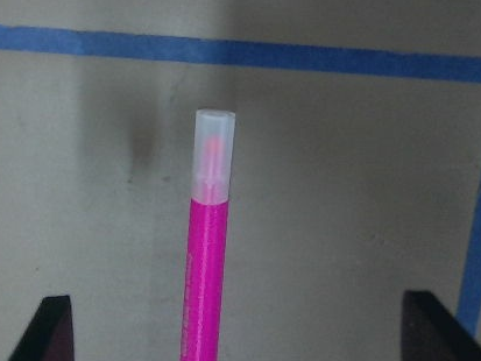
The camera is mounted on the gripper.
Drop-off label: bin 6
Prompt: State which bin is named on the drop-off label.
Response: Bin 6

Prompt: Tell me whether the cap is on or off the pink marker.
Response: The clear cap is on.

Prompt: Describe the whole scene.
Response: A bright pink pen or marker with a translucent cap lies on a dull grey-brown surface. Strips of blue tape run across the top and down the right side. Two dark gripper fingers show at the bottom corners.

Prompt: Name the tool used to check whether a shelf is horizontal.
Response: A spirit level

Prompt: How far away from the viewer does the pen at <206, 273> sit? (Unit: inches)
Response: Roughly 8.6 in

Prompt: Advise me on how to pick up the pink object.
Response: Close the fingers gently across the sides of its pink barrel, rather than pulling on the cap, so that it doesn't come loose.

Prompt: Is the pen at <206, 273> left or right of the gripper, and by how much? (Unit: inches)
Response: Left by 0.3 in

